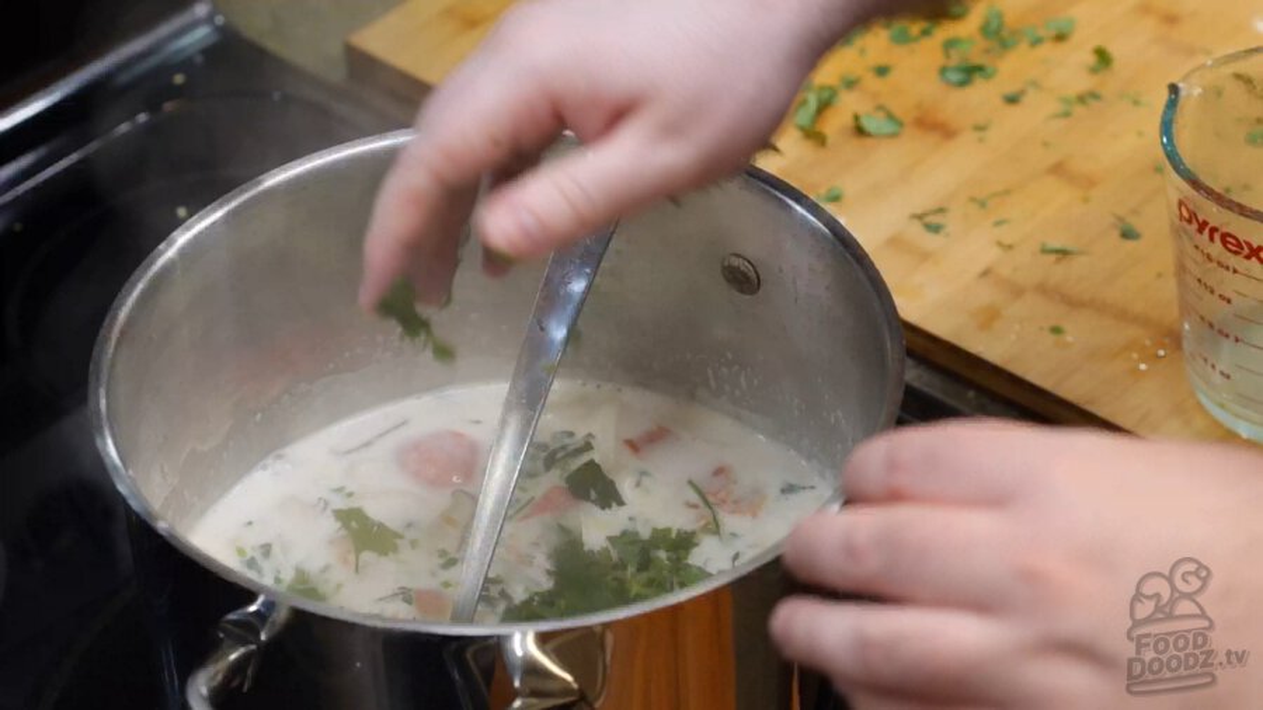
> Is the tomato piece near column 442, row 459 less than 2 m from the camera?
yes
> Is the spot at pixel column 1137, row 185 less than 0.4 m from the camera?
no
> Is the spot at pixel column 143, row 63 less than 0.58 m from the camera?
no
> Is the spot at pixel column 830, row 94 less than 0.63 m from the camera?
no
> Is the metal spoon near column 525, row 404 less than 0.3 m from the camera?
no
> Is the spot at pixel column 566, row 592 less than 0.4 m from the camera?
no
